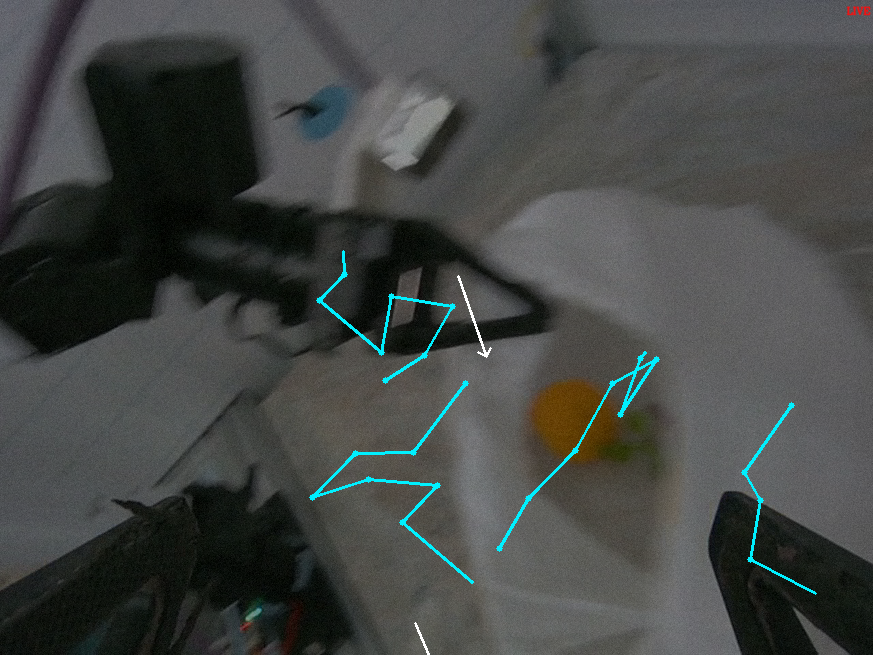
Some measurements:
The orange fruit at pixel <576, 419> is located 13 inches from the end effector's fingertips.
